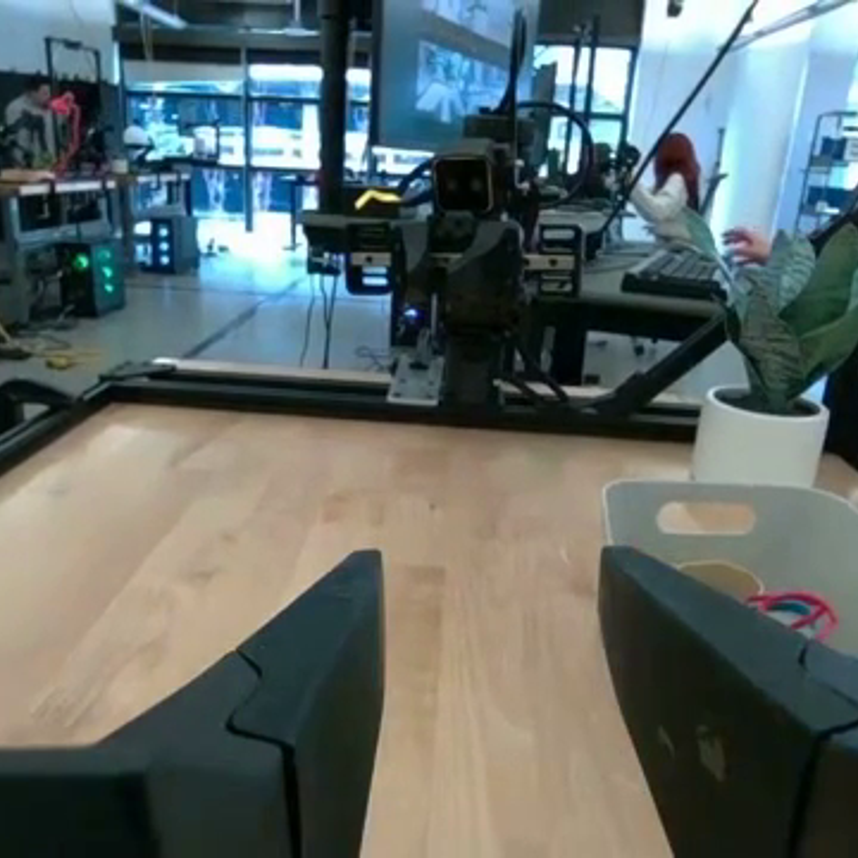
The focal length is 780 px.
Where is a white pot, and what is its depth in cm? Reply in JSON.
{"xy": [756, 449], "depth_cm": 60.6}
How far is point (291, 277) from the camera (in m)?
5.17
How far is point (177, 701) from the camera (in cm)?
6.5
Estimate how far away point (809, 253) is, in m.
0.62
